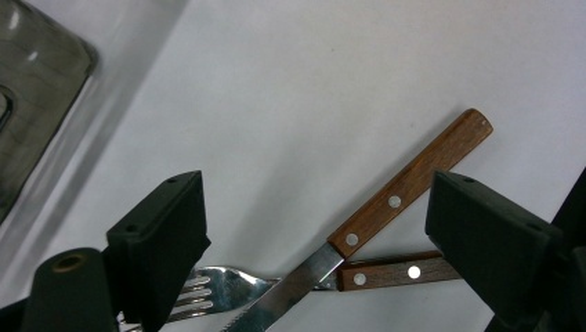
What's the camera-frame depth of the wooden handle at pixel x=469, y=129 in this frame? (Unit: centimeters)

The camera is 14.6 centimeters from the wooden handle at pixel x=469, y=129.

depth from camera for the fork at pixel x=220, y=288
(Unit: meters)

Looks like 0.152 meters.

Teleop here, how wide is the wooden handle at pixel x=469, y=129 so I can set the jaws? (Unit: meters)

I'd estimate 0.015 meters.

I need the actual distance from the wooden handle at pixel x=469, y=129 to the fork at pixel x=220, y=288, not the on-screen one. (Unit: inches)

~5.8 inches

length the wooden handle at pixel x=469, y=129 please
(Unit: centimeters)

9.6 centimeters end to end.

